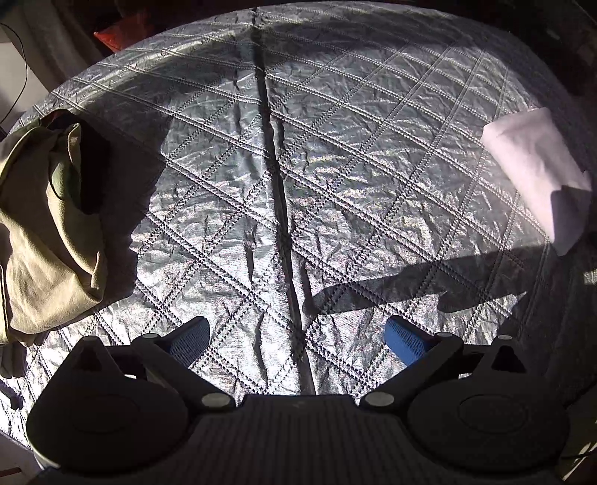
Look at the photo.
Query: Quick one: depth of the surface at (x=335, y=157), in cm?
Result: roughly 22.4 cm
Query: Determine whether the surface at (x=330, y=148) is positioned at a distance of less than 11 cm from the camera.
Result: nope
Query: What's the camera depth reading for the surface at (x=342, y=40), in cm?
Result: roughly 29.0 cm
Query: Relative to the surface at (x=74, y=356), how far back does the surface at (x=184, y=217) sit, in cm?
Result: roughly 14.8 cm
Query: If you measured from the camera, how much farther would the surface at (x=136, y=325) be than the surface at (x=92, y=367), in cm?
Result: roughly 11.9 cm
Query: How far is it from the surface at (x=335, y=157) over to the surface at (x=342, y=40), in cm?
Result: roughly 21.9 cm
